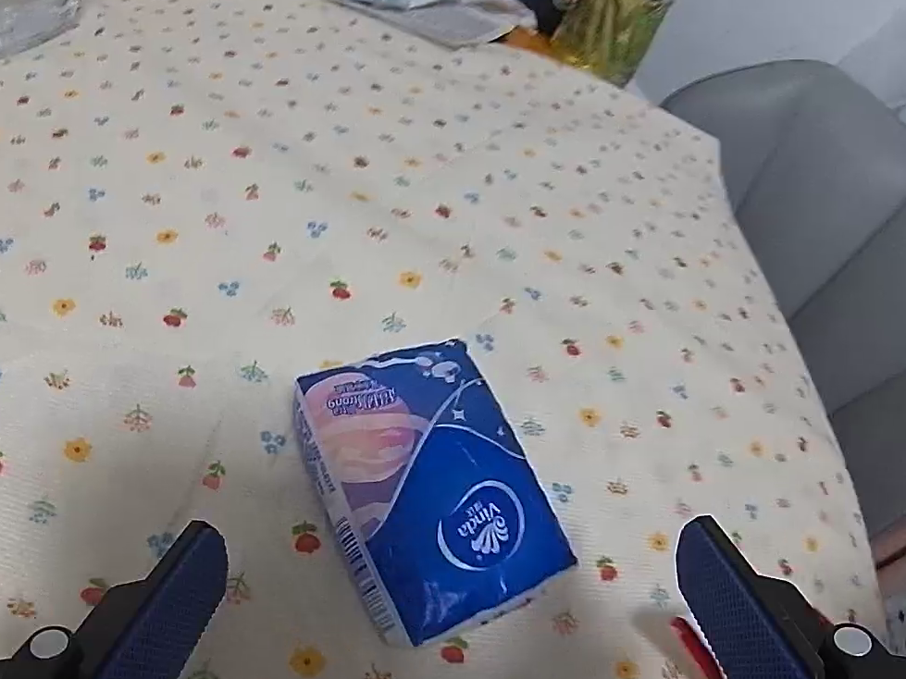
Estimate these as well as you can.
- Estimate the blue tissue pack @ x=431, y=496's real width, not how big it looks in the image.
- For the blue tissue pack @ x=431, y=496, the width is 0.053 m.
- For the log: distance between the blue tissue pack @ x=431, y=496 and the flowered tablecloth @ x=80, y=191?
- The distance separating the blue tissue pack @ x=431, y=496 and the flowered tablecloth @ x=80, y=191 is roughly 0.172 m.
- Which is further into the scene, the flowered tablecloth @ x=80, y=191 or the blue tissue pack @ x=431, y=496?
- Of the pair the flowered tablecloth @ x=80, y=191 and the blue tissue pack @ x=431, y=496, the one farther out is the flowered tablecloth.
